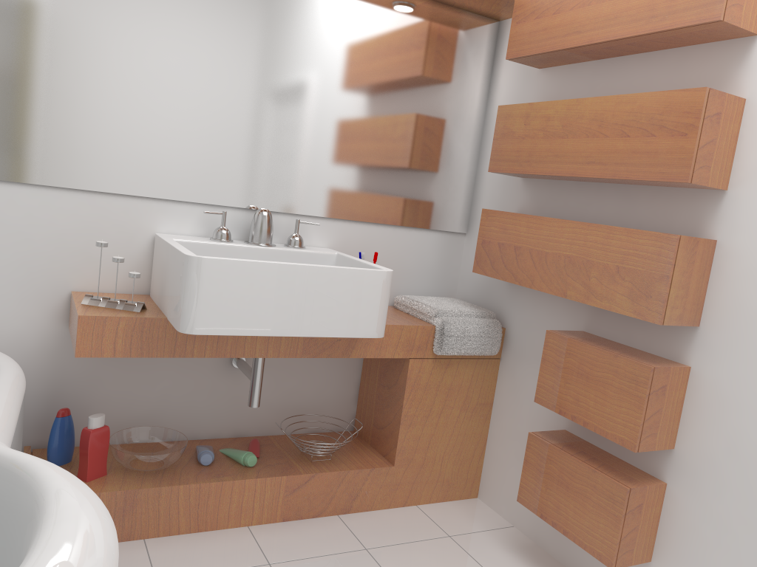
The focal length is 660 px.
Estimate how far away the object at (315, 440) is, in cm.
243.8
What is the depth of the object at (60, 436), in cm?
209.3
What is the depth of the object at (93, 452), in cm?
203.3
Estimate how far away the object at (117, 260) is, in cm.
199.6
